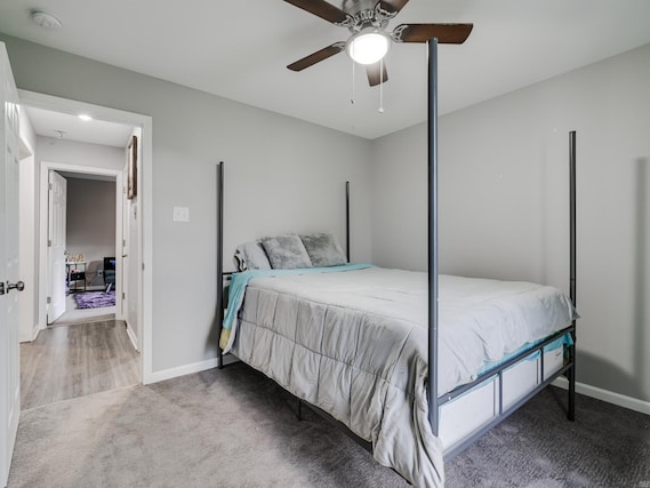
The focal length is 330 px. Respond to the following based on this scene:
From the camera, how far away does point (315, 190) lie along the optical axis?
3.72 m

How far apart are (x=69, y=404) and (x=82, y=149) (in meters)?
3.32

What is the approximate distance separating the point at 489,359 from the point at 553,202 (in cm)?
185

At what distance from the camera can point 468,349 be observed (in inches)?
55.0

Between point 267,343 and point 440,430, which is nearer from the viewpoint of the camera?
point 440,430

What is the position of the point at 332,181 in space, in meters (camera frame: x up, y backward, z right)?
(0.73, -3.89, 0.09)

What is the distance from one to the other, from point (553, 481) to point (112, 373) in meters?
3.12

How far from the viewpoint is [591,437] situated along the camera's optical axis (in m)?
1.99

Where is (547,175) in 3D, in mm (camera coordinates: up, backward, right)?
(551, -2759, 1781)

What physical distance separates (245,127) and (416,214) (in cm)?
206

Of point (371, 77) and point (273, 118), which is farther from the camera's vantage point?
point (273, 118)

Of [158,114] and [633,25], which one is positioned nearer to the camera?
[633,25]

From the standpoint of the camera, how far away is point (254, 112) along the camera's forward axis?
3.19 m

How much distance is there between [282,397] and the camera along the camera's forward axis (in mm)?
2392

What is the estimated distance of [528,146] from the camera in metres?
2.87

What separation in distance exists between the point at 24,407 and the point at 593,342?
13.3 feet

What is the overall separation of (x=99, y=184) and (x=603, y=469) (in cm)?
914

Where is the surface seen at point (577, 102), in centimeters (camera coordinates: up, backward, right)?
(107, -261, 191)

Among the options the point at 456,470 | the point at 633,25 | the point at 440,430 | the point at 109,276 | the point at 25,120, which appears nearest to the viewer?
the point at 440,430

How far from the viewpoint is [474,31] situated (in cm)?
211

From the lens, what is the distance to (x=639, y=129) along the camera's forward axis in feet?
7.70

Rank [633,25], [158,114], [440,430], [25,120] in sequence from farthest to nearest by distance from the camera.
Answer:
[25,120], [158,114], [633,25], [440,430]

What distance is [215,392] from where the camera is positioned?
2.44 metres
